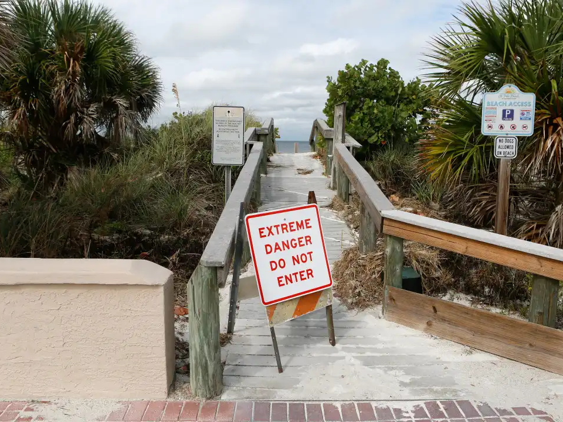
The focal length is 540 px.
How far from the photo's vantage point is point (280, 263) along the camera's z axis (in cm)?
421

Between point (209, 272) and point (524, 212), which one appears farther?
point (524, 212)

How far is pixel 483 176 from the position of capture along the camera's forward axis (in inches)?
284

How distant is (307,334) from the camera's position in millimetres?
4861

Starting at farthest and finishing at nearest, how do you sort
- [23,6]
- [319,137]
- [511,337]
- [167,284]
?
1. [319,137]
2. [23,6]
3. [511,337]
4. [167,284]

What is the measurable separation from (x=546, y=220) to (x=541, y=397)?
3775 mm

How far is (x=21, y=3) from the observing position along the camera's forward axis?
948 cm

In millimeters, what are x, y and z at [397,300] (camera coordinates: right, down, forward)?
(1073, 823, 4932)

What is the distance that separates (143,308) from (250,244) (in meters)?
0.93

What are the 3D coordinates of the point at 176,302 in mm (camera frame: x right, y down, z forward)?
(-1092, 955, 5716)

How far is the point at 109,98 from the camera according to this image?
10688 mm

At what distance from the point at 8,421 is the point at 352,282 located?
10.9 feet

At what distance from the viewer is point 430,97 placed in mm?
8108

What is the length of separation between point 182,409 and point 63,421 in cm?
73

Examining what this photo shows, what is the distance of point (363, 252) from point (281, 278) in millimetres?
2183

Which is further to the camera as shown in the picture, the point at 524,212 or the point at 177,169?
the point at 177,169

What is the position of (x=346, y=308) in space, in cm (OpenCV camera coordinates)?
(65, 98, 538)

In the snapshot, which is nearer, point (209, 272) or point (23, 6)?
point (209, 272)

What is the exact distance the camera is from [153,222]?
8.09 meters

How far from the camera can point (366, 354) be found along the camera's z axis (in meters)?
4.40

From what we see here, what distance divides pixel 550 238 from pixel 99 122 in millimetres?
8294

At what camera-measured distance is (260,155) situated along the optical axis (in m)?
9.31

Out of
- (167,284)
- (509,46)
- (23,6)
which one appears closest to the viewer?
(167,284)
